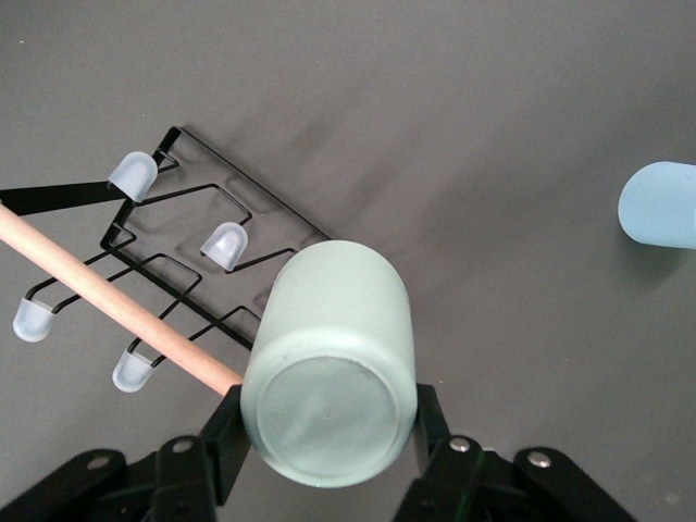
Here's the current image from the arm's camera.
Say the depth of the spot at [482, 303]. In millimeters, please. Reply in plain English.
The estimated depth of the spot at [482, 303] from the camera is 401 millimeters.
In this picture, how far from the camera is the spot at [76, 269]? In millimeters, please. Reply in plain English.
The spot at [76, 269] is at a depth of 208 millimeters.
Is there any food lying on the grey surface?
No, there is no food in view.
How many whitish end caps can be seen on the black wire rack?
Four whitish end caps can be seen on the rack.
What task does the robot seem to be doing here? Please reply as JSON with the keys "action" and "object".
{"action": "gripping or handling near a wire rack", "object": "pale green cup"}
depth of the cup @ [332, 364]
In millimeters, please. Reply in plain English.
The cup @ [332, 364] has a depth from the camera of 125 millimeters.
